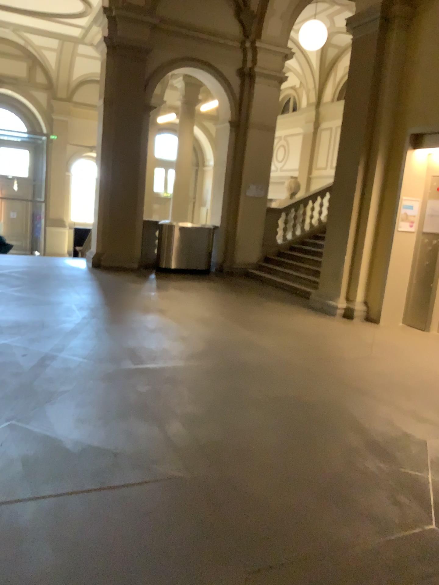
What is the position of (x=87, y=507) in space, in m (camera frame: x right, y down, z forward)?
(-0.61, 0.99, 2.25)

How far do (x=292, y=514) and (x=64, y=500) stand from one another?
1.08 meters

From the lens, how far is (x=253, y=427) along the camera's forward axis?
3.24m

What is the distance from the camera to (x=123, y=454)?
2738 millimetres

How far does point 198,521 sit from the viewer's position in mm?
2229

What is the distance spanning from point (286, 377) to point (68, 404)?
187 cm

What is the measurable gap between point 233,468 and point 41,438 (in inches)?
43.8

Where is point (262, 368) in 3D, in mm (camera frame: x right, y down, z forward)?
(386, 702, 4469)

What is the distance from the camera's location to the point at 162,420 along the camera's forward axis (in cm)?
321

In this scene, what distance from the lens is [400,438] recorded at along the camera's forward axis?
3281 mm

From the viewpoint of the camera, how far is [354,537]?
2.24 metres

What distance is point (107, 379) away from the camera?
383 cm

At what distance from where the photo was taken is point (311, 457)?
2920mm

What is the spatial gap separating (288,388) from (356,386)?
66 centimetres

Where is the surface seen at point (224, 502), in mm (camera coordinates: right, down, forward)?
(17, 1029, 2383)

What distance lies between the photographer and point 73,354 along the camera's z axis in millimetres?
4320
